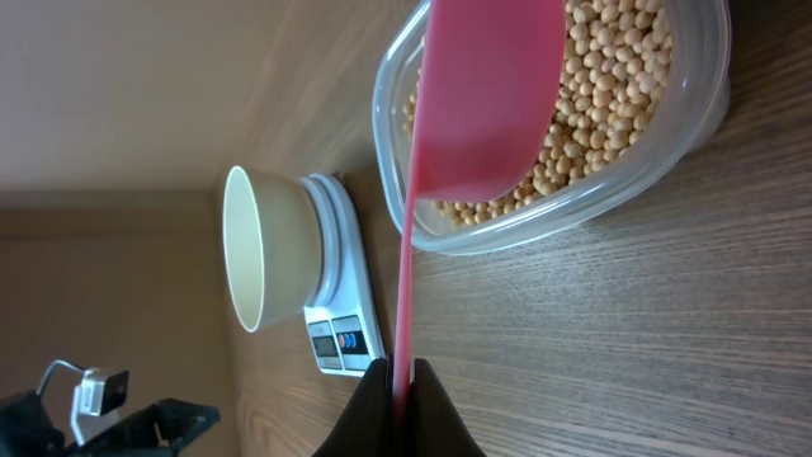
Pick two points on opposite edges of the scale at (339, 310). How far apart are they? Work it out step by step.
Actual size ≈ 21.0 cm
Edges: (312, 176), (353, 376)
Size in pixels = √((353 − 312)² + (376 − 176)²) = 204 px
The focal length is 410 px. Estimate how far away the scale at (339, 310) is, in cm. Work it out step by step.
Depth = focal length × actual size ÷ size in pixels = 410 × 21.0 ÷ 204 = 42.2 cm
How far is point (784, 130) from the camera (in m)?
0.14
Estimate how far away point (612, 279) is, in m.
0.20
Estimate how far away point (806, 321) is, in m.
0.14
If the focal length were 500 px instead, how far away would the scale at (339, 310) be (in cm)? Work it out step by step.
Depth = focal length × actual size ÷ size in pixels = 500 × 21.0 ÷ 204 = 51.5 cm
